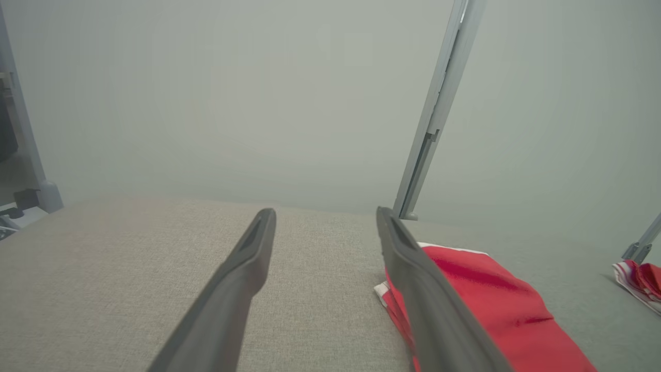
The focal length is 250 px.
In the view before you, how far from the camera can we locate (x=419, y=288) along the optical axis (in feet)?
0.230

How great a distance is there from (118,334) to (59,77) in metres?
0.672

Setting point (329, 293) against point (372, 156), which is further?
point (372, 156)

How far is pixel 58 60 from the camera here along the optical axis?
1.724 feet

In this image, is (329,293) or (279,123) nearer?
(329,293)

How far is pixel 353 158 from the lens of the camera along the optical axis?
0.708 meters

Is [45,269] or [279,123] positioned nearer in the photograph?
[45,269]

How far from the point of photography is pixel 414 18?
582 millimetres

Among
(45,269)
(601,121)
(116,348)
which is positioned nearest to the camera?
(116,348)

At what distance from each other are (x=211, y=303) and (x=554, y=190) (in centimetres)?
106.5

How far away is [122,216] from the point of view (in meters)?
0.356

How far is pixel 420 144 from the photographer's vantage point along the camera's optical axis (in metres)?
0.714

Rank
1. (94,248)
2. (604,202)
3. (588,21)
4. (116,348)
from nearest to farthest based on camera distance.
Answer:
1. (116,348)
2. (94,248)
3. (588,21)
4. (604,202)

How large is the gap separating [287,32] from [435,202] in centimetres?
62.3

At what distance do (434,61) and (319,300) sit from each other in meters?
0.636

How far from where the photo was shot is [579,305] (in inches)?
12.39

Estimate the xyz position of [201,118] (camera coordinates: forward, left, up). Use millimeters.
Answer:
(618, 314, 192)

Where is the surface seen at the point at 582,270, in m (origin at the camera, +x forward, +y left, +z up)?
(0.405, -0.423, -0.125)

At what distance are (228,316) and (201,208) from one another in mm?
390

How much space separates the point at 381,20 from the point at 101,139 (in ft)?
2.405

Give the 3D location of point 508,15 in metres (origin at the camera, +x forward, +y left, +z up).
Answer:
(0.597, -0.438, 0.443)

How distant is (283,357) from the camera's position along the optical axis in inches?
8.05

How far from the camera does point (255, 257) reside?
0.077 meters
